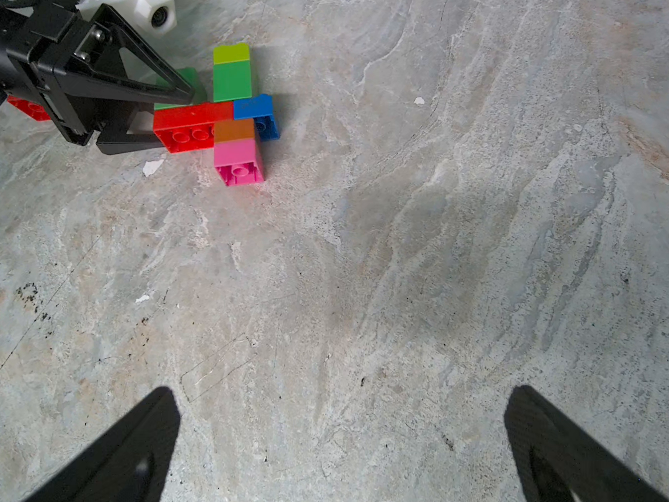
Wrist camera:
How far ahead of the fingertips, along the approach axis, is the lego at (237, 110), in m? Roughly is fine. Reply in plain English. The lego at (237, 110): 0.22 m.
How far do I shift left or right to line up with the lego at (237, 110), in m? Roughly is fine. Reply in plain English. Just about 0.08 m to the left.
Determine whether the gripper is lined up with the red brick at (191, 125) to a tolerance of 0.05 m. no
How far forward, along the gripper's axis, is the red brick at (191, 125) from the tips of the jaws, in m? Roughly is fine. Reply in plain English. The red brick at (191, 125): 0.22 m.
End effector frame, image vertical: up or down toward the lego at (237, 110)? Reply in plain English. Up, in the camera frame.
